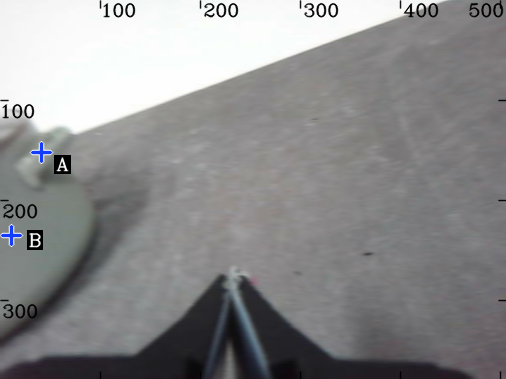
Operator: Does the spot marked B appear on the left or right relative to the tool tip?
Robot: left
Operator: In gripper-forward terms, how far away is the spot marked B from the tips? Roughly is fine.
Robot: 17cm
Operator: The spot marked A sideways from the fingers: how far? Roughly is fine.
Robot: left by 16cm
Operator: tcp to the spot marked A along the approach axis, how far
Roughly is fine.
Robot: 21cm
